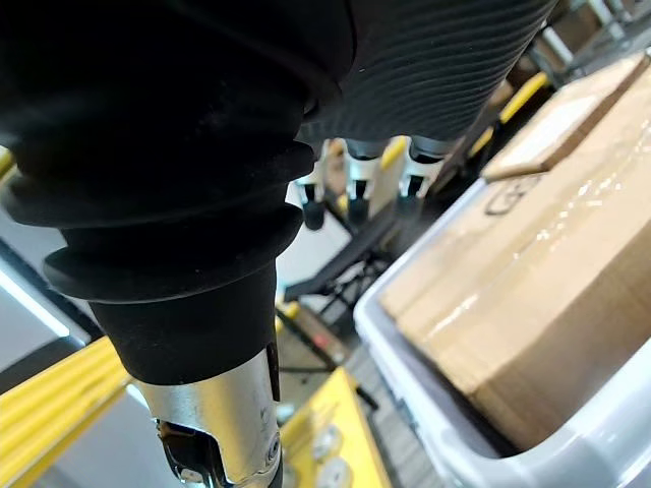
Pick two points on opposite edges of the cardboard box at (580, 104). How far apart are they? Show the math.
Physical size ≈ 21.0 cm
Edge pixels: (513, 175), (625, 58)
Size in pixels = √((625 − 513)² + (175 − 58)²) = 162 px
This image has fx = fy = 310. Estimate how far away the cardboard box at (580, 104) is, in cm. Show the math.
Distance = focal length × physical size ÷ size in pixels = 310 × 21.0 ÷ 162 = 40.2 cm
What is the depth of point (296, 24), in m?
0.049
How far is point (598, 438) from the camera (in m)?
0.143
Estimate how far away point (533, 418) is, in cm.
18.2
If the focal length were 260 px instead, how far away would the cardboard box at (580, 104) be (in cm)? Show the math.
Distance = focal length × physical size ÷ size in pixels = 260 × 21.0 ÷ 162 = 33.7 cm
